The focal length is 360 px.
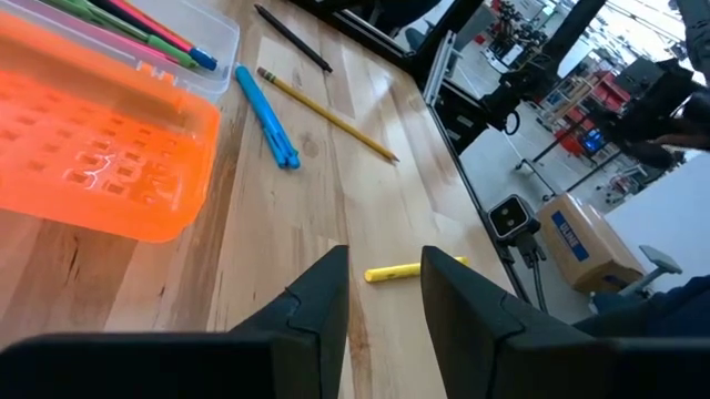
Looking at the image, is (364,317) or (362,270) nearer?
(364,317)

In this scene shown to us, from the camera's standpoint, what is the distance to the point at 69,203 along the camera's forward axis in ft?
0.504

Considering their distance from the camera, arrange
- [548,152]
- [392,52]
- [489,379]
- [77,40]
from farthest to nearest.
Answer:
[548,152] → [392,52] → [77,40] → [489,379]

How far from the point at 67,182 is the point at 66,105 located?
0.241 ft

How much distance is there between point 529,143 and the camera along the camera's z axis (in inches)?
153.47

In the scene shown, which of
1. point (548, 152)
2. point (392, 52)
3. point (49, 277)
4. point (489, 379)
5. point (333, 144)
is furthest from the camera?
point (548, 152)

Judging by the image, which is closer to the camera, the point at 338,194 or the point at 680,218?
the point at 338,194

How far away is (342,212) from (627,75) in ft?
13.145

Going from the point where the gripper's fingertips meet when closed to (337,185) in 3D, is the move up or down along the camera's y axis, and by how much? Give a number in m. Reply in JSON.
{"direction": "up", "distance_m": 0.035}

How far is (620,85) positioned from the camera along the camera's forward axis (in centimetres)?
329.0

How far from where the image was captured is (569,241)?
110.37 inches

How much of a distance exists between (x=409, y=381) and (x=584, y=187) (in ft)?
12.507

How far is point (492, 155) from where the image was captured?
352.1 centimetres

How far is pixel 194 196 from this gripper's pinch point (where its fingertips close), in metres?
0.125

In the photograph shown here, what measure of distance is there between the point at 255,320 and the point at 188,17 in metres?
0.379

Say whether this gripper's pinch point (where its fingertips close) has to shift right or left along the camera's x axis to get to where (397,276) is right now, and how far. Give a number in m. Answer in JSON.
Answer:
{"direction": "right", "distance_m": 0.024}

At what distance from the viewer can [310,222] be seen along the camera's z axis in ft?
0.947

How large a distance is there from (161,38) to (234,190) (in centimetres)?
16.9

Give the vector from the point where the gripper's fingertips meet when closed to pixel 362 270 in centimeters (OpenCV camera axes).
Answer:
(-0.7, 3.5, 17.6)

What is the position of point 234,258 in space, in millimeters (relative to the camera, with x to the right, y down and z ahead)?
(-77, 35, 225)

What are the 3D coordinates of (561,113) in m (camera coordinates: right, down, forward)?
(2.146, -0.939, 3.746)

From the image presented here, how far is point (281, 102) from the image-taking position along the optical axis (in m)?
0.386

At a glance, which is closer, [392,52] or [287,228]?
[287,228]

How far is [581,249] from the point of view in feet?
8.792

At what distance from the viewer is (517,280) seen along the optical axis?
415mm

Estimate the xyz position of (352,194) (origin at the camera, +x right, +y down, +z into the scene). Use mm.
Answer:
(-5, -8, 348)

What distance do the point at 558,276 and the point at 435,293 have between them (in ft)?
9.886
